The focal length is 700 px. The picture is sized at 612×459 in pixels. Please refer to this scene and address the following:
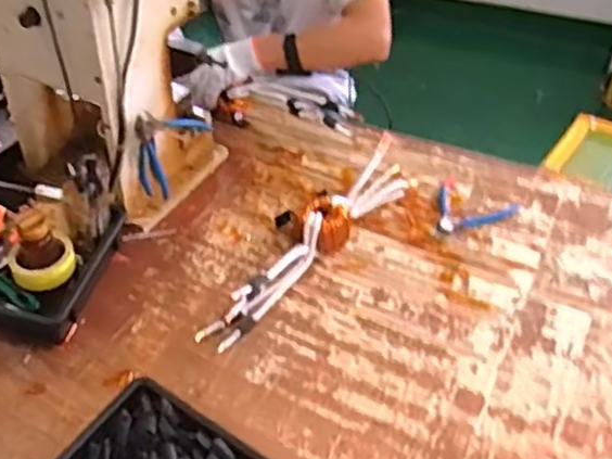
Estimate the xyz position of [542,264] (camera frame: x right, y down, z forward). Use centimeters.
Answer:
(32.7, 4.3, 110.3)

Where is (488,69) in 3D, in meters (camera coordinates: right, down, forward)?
(0.638, -0.584, 2.654)

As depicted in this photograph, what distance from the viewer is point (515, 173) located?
1242 mm

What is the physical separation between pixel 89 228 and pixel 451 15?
1.98 metres

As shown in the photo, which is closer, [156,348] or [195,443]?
[195,443]

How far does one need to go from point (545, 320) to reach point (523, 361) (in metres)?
0.08

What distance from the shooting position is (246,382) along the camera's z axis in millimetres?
935

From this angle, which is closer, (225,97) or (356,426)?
(356,426)

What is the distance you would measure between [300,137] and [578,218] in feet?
1.54

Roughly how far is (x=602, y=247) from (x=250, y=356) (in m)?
0.54

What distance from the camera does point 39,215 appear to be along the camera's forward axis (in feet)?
3.13

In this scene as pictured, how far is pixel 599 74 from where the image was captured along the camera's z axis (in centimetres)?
267.8

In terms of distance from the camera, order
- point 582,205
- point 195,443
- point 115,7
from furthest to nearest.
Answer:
1. point 582,205
2. point 115,7
3. point 195,443

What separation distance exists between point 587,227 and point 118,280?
27.80 inches

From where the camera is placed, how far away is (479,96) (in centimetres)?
263.7

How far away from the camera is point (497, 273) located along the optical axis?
1084 mm

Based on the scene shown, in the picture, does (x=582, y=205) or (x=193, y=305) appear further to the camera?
(x=582, y=205)

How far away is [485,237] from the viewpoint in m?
1.13

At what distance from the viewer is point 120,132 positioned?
3.327 feet

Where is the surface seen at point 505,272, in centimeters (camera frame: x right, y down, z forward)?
(27.2, 5.6, 108.5)

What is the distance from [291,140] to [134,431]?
0.66m

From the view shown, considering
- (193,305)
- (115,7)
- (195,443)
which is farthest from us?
(193,305)

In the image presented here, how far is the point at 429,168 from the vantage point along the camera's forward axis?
124.5cm
